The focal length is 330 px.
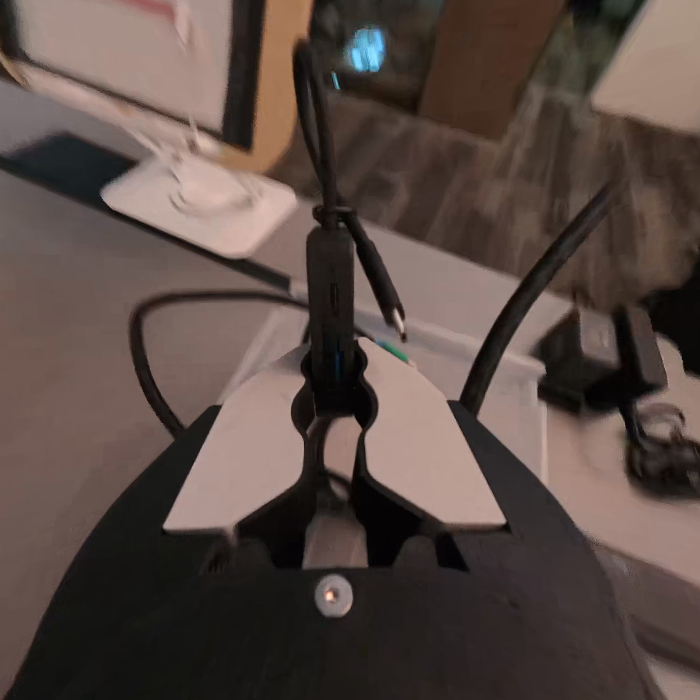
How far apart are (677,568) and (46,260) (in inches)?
27.84

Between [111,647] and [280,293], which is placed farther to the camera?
[280,293]

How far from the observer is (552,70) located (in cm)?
337.9

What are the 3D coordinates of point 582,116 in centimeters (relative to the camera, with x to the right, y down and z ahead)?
(184.6, -185.9, 282.7)

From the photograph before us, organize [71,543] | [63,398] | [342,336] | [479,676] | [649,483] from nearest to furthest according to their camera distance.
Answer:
[479,676], [342,336], [71,543], [63,398], [649,483]

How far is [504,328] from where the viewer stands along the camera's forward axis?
128mm

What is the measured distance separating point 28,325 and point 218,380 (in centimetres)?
20.4

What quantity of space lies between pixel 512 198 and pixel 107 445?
2.260 metres

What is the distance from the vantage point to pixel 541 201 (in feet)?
6.585

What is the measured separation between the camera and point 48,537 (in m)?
0.232

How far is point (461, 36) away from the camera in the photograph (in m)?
2.005

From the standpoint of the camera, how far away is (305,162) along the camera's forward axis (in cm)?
191.7

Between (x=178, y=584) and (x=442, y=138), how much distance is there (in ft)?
9.007

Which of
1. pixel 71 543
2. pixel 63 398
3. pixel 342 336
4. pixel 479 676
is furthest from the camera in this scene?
pixel 63 398

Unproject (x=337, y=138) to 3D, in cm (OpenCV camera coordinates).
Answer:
(-8.9, -129.9, 211.2)

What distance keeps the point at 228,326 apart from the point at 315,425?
5.93 inches

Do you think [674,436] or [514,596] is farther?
[674,436]

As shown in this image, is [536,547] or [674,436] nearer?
[536,547]

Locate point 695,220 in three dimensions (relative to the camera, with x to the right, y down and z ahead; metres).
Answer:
(2.058, -0.764, 2.106)

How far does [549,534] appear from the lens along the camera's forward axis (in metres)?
0.062

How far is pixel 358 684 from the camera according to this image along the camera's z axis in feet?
0.130

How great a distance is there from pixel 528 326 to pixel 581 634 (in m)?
0.430

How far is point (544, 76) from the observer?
10.692 ft
